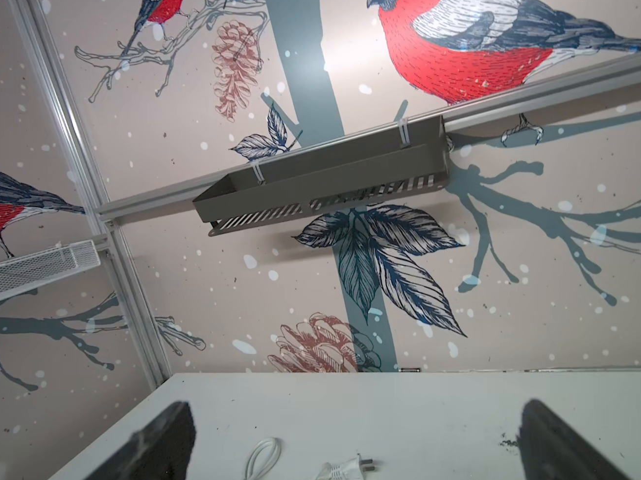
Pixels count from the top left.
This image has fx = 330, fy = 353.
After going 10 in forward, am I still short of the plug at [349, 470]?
No
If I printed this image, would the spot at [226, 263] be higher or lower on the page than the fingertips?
Higher
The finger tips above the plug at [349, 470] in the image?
Yes
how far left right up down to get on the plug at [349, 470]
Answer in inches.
Left 0.2 in, then down 15.0 in
